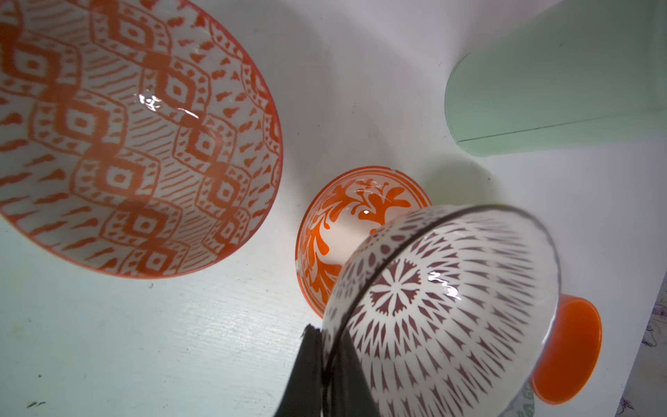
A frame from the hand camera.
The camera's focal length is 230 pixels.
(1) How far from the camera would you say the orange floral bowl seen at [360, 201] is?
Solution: 0.203 meters
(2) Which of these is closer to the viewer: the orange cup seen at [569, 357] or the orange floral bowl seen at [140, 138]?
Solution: the orange floral bowl
